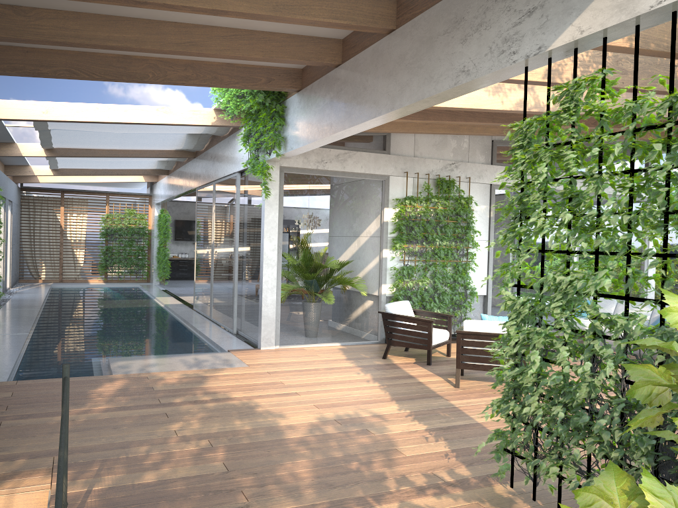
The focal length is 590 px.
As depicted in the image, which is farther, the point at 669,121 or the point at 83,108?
the point at 83,108

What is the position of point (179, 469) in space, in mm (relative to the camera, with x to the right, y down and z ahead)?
(-1076, 1457, 3969)

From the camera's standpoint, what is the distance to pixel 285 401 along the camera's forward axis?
572 centimetres

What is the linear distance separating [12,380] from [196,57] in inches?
164

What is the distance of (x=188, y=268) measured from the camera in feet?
73.4

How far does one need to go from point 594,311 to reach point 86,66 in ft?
18.1

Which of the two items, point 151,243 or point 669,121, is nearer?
point 669,121

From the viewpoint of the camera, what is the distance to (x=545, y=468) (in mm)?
3386

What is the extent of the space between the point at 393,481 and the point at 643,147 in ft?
8.27

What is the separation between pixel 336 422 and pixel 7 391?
3.31 metres

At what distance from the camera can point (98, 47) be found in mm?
5220

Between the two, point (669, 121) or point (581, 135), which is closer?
point (669, 121)

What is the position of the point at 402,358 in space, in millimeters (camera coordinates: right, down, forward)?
(876, 1439, 8053)

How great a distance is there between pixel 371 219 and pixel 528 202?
5655mm

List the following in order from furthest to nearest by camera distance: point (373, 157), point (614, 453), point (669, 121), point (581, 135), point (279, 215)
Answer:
1. point (373, 157)
2. point (279, 215)
3. point (581, 135)
4. point (614, 453)
5. point (669, 121)

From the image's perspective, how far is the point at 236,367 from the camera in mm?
7200

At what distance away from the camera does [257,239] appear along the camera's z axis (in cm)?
904

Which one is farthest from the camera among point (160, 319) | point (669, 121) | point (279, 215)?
point (160, 319)

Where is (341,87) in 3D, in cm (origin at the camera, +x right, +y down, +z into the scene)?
(2, -171, 603)

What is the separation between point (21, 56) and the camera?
5.92 metres

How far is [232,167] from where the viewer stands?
399 inches

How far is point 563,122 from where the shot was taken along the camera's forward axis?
10.8ft

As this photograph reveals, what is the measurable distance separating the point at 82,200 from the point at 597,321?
20.1 meters
